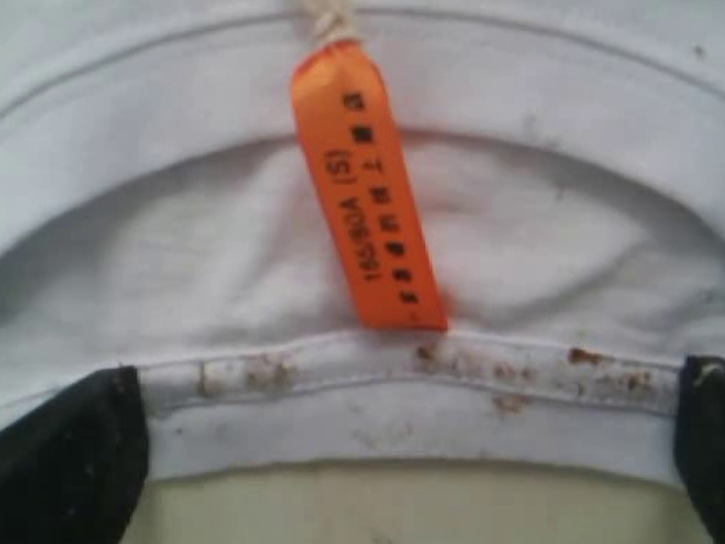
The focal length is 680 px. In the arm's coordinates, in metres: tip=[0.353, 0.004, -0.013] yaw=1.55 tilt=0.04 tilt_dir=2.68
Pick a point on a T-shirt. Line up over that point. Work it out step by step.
T-shirt: at (619, 102)
Spot straight below the gripper: (410, 408)
Error right in the picture ≈ 0.032 m
Error up in the picture ≈ 0.054 m
Picture right, in the arm's axes = (cos(yaw), sin(yaw)) = (cos(1.55), sin(1.55)) = (0.021, 1.000)
Picture up, in the arm's axes = (-sin(yaw), cos(yaw)) = (-1.000, 0.021)
Move = error right × picture right + error up × picture up = 0.032 × (0.021, 1.000) + 0.054 × (-1.000, 0.021) = (-0.053, 0.033) m
Target = tip + move = (0.353, 0.004) + (-0.053, 0.033) = (0.300, 0.037) m
Distance to move = √((-0.053)² + 0.033²) = 0.062 m
Lined up before moving (within 0.02 m)? 0.062 ≥ 0.02, so no
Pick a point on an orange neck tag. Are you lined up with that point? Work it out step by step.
Orange neck tag: at (350, 137)
Spot straight below the gripper: (410, 408)
Error right in the picture ≈ -0.008 m
Error up in the picture ≈ 0.052 m
Picture right, in the arm's axes = (cos(yaw), sin(yaw)) = (cos(1.55), sin(1.55)) = (0.021, 1.000)
Picture up, in the arm's axes = (-sin(yaw), cos(yaw)) = (-1.000, 0.021)
Move = error right × picture right + error up × picture up = -0.008 × (0.021, 1.000) + 0.052 × (-1.000, 0.021) = (-0.052, -0.007) m
Target = tip + move = (0.353, 0.004) + (-0.052, -0.007) = (0.301, -0.003) m
Distance to move = √((-0.052)² + (-0.007)²) = 0.052 m
Lined up (within 0.02 m)? 0.052 ≥ 0.02, so no
